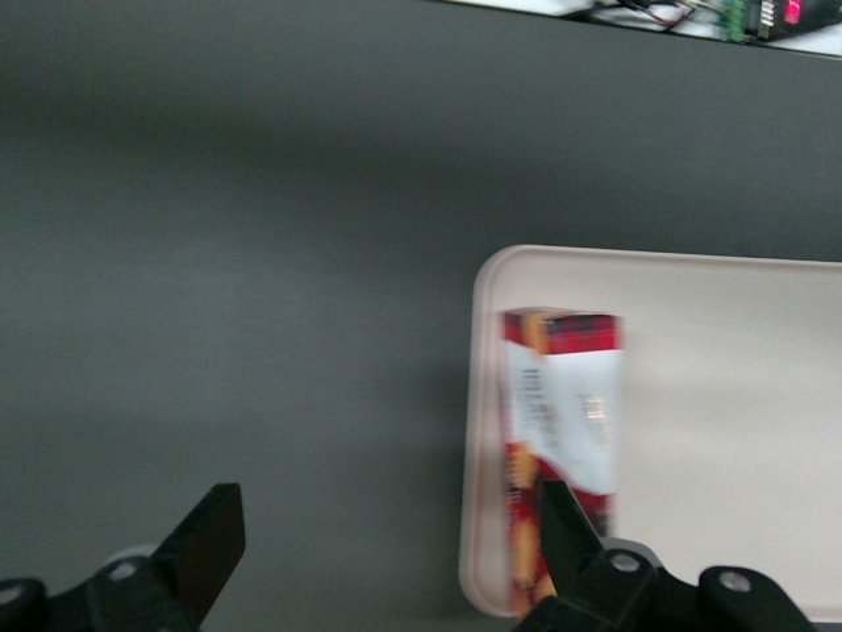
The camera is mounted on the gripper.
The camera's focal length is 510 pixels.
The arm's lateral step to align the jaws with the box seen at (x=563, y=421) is 0.083 m to the right.
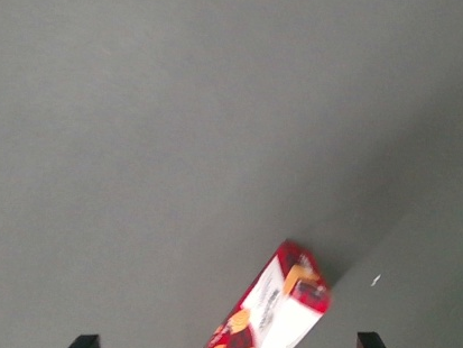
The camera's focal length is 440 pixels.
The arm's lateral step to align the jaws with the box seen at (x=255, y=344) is 0.011 m to the right.
